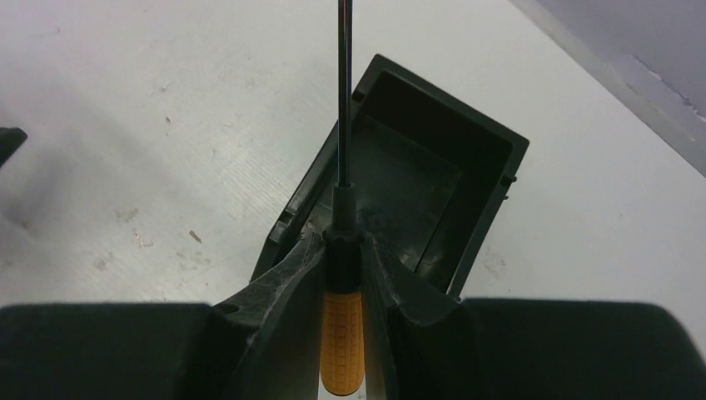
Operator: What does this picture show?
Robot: A black gripper holds a screwdriver with an orange and black handle above an empty black plastic tray on a marked white surface.
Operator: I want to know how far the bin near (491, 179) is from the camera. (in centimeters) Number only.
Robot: 24.5
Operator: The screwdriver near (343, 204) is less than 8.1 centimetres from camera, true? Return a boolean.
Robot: false
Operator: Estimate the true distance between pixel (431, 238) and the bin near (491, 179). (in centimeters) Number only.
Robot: 7.6
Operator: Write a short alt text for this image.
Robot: Gripper holding a screwdriver over an empty black tray.
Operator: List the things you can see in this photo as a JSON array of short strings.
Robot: ["black gripper fingers", "screwdriver with an orange and black handle", "empty black plastic tray", "white surface with marks and debris", "dark object at the left edge"]
